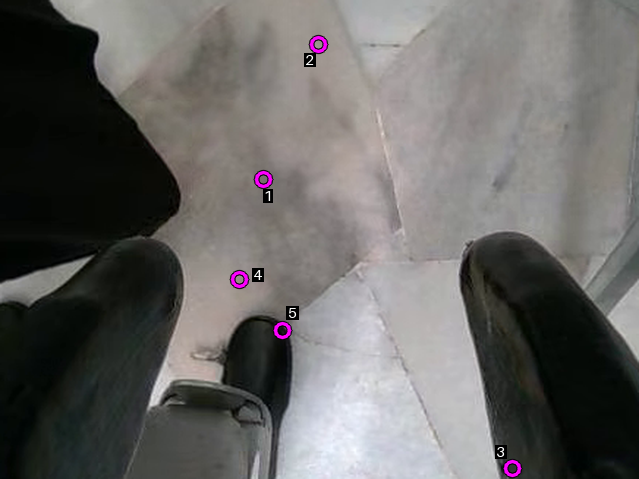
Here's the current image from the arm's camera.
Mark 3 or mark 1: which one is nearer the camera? mark 3
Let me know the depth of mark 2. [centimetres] 54.1 cm
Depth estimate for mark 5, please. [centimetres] 55.3 cm
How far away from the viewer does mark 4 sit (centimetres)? 56.5 cm
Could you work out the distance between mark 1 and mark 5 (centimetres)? 14.4 cm
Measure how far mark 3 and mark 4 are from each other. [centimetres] 50.4 cm
